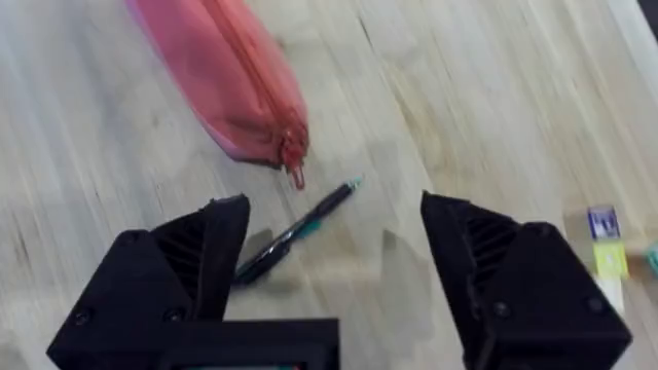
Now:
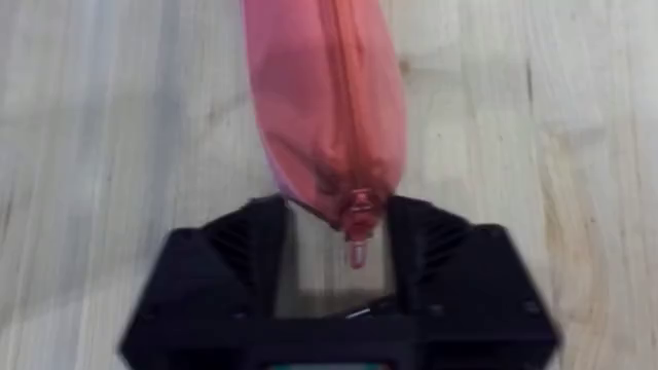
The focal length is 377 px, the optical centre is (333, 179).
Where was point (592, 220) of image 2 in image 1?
[429, 106]
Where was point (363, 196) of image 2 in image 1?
[289, 133]
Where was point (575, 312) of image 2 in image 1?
[437, 166]
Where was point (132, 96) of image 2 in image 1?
[85, 128]
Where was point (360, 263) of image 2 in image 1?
[302, 184]
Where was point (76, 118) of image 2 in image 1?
[47, 160]
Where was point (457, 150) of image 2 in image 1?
[335, 90]
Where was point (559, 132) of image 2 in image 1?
[394, 57]
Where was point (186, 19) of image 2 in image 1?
[103, 56]
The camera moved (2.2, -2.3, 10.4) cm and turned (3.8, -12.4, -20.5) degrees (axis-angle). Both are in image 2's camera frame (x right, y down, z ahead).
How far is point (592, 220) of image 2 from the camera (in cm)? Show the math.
Same point in image 1: (429, 106)
Lens distortion: small
With the camera's turn undone = (429, 106) rotated by (-3.8, 12.4, 20.5) degrees = (537, 182)
Shift in x = 537 - 592 = -55 px
Pixels from centre = 537 - 333 = 204 px
Depth = (focal length · move right - pixels from centre · move ahead) / shift = (377 · 2.2 - 204 · 10.4) / (-55) = (829.4 - 2121.6) / (-55) = -1292.2 / (-55) = 23.5 cm
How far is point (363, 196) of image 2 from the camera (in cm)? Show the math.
Same point in image 1: (289, 133)
Lens distortion: small
With the camera's turn undone = (289, 133) rotated by (-3.8, 12.4, 20.5) degrees = (384, 160)
Shift in y = 160 - 196 = -36 px
Pixels from centre = 160 - 179 = -19 px
Depth = (focal length · move down - pixels from centre · move ahead) / shift = (377 · (-2.3) - (-19) · 10.4) / (-36) = (-867.1 - (-197.6)) / (-36) = -669.5 / (-36) = 18.6 cm
